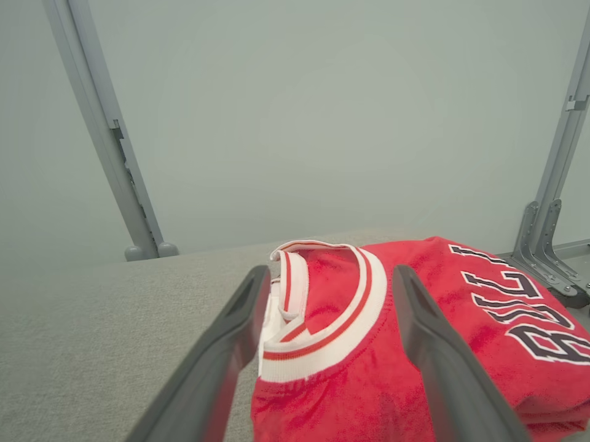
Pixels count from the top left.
Along the viewing axis, the surface at x=464, y=137 lies beyond the surface at x=254, y=426 by 56 centimeters.
From where the picture was taken, the surface at x=437, y=177 is about 72 centimeters away.
In the depth comparison of the surface at x=573, y=408 and the surface at x=515, y=96, the closer one is the surface at x=573, y=408.
The surface at x=180, y=264 sits 37 centimeters from the camera.
The camera depth at the surface at x=207, y=217 is 70 centimeters.
From the surface at x=254, y=426 to the surface at x=207, y=217 it is 61 centimeters.
